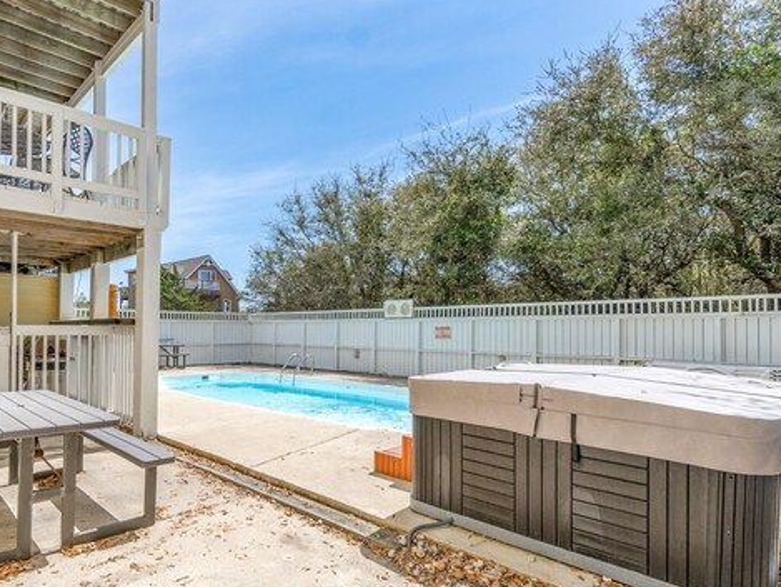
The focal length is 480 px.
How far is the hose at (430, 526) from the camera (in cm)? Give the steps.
Edge pixels: (404, 545), (452, 519)
Real span: about 33.9 cm
Span in the image = sqrt((452 - 404)^2 + (545 - 519)^2) = 55 px
Depth = focal length * real span / span in the image = 480 * 33.9 / 55 = 295.9 cm
